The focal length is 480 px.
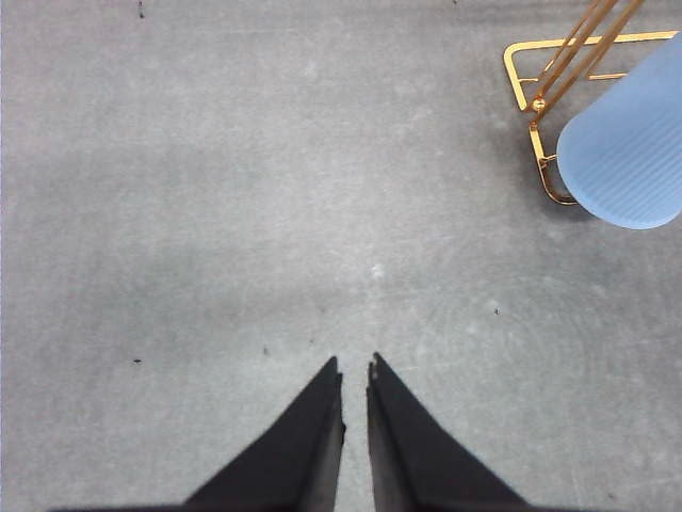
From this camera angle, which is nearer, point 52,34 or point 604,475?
point 604,475

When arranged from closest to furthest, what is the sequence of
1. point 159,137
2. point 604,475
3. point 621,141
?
point 621,141
point 604,475
point 159,137

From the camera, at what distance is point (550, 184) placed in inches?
13.46

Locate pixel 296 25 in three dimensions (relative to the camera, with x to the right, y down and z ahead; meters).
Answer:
(-0.043, -0.172, 0.364)

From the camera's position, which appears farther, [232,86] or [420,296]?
[232,86]

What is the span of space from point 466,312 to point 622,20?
0.593 feet

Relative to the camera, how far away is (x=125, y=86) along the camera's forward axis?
13.20 inches

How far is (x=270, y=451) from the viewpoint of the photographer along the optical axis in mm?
69

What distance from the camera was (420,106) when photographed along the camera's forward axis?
35.3 cm

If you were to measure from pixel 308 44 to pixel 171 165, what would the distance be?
13.6 centimetres

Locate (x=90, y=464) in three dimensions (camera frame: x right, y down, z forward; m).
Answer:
(-0.144, 0.114, 0.264)

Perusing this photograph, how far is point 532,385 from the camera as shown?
0.300 metres

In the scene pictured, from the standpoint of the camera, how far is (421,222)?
1.068ft

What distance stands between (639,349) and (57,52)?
44.1 cm

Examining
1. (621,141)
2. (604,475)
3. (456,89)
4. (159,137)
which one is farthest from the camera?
(456,89)

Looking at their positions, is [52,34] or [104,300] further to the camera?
[52,34]

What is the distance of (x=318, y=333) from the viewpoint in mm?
297

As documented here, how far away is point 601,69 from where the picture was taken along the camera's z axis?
37.5cm

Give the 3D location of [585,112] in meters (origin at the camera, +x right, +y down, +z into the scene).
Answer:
(0.137, -0.085, 0.288)

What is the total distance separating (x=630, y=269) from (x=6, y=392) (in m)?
0.391

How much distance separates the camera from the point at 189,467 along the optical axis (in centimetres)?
26.8

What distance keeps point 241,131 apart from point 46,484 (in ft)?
0.779

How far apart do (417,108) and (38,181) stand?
257 mm
